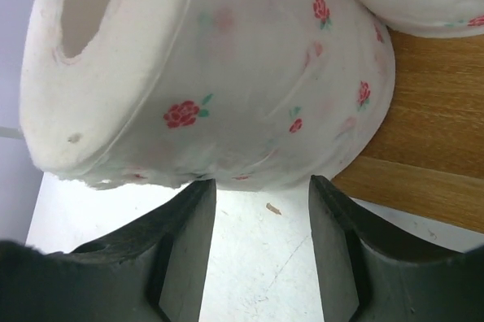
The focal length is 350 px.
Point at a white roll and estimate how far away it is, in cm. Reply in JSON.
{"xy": [207, 60], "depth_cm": 9.0}
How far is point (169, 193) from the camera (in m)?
0.284
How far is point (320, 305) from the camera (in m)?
0.182
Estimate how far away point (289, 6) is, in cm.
10.4
